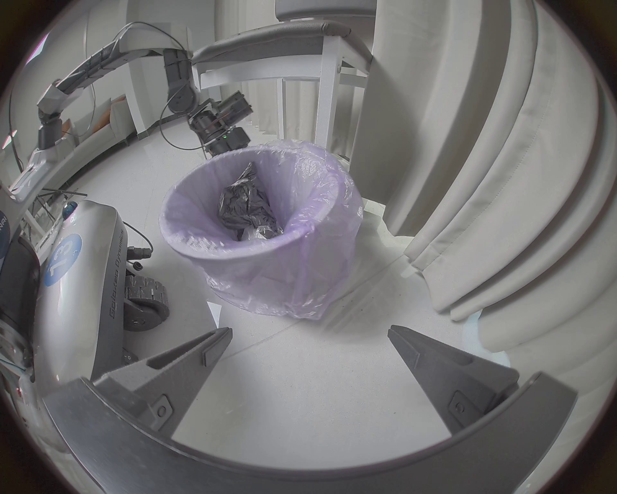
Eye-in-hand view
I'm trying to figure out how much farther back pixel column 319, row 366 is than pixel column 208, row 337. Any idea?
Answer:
About 20.2 cm further away.
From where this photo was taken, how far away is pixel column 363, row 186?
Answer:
About 49.5 cm from the camera.
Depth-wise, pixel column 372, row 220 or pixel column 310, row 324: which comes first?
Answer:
I'd say pixel column 310, row 324.
